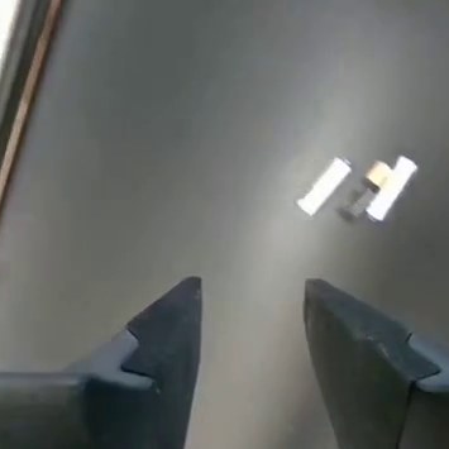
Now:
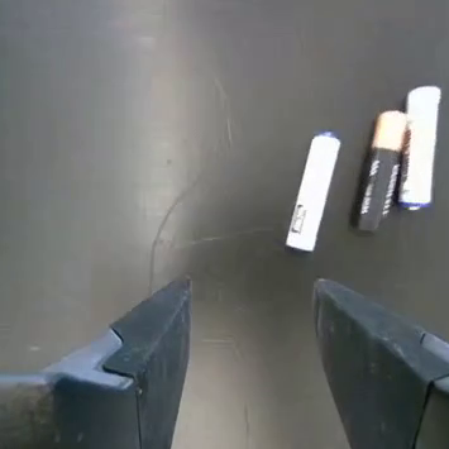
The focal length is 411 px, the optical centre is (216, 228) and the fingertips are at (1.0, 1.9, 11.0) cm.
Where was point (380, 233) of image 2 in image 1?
[357, 222]
